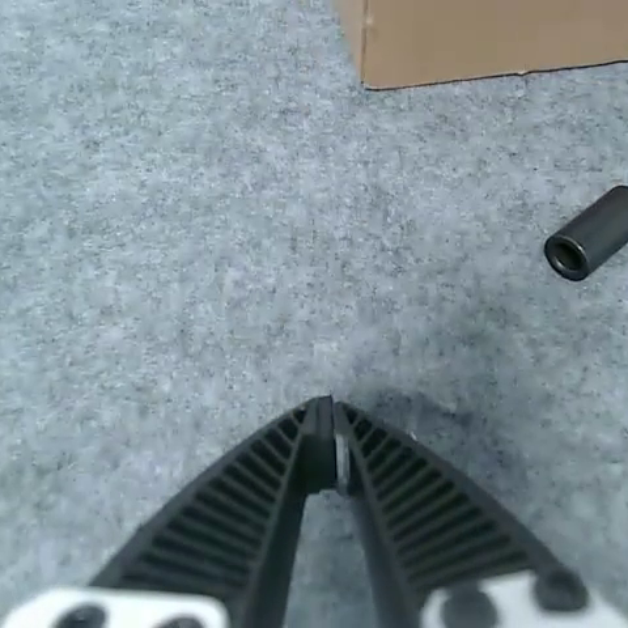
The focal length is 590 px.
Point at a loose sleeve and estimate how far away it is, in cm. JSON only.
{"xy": [598, 234], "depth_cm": 19.3}
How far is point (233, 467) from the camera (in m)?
0.10
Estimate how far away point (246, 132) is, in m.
0.23
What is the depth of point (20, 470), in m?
0.16
